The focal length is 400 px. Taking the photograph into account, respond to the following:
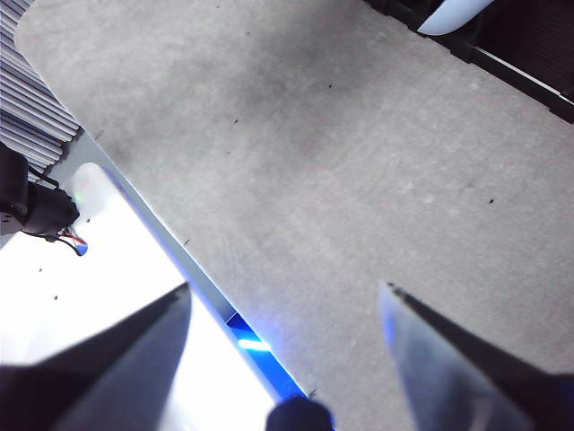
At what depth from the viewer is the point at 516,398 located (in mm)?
70

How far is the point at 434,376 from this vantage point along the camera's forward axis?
0.10 metres

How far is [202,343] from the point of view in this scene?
1.440 feet

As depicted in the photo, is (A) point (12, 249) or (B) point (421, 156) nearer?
(B) point (421, 156)

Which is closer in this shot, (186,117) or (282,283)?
(282,283)

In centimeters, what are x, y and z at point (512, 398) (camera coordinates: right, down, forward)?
(3.8, 3.2, 7.1)

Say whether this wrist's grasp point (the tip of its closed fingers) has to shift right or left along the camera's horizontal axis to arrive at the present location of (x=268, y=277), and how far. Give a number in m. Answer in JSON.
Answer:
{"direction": "left", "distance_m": 0.027}

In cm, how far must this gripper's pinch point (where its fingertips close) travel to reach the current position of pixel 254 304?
30.6

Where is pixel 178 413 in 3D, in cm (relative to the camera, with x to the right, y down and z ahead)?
(-12.1, 20.9, 42.7)

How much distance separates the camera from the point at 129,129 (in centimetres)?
54.8

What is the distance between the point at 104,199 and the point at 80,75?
214 millimetres

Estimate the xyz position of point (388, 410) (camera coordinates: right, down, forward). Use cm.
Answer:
(8.4, 17.6, 36.3)

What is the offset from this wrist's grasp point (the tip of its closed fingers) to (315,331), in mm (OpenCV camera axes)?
(21, 91, 267)

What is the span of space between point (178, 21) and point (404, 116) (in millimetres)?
353

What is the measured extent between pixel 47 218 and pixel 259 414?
335mm

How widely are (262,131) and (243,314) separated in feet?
0.69

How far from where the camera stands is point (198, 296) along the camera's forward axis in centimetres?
45.5

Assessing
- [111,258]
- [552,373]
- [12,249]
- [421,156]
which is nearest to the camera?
[552,373]

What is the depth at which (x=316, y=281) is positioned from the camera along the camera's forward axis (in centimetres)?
41.4

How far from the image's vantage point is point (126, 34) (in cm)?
59.6

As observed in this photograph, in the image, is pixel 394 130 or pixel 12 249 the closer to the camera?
pixel 394 130

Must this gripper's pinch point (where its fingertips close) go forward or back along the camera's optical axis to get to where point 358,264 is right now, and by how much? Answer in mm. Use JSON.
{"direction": "forward", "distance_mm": 271}

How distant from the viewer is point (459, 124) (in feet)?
1.34

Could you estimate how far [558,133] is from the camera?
1.231ft

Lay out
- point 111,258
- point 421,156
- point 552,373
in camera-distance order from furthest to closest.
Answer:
1. point 111,258
2. point 421,156
3. point 552,373

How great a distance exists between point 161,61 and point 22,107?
1.21 meters

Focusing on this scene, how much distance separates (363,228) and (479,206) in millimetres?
110
